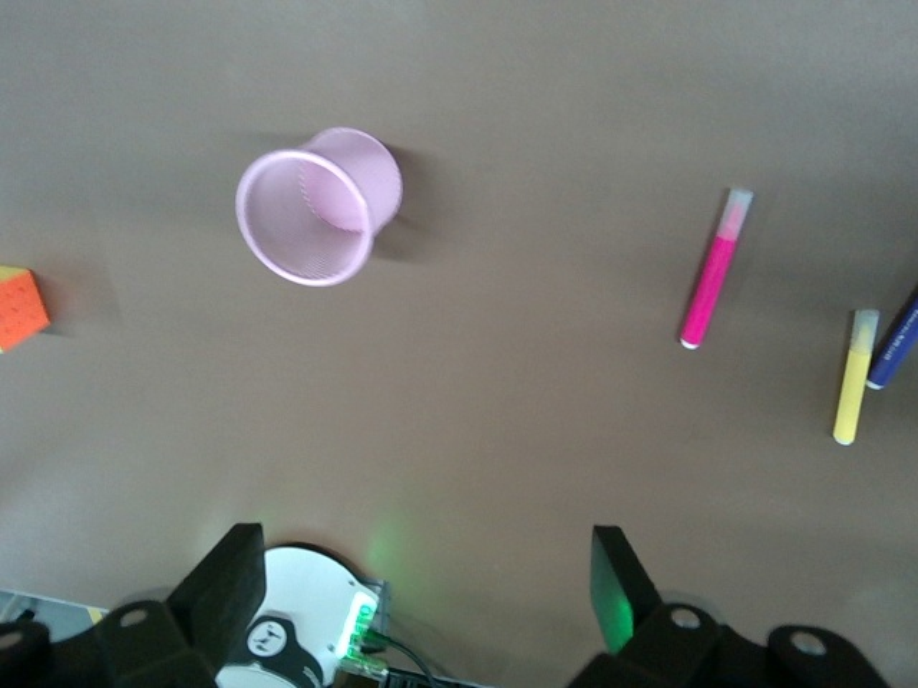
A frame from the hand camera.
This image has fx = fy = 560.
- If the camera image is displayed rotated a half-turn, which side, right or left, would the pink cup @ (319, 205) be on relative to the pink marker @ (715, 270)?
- Right.
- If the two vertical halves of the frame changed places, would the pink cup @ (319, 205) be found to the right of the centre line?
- Yes.
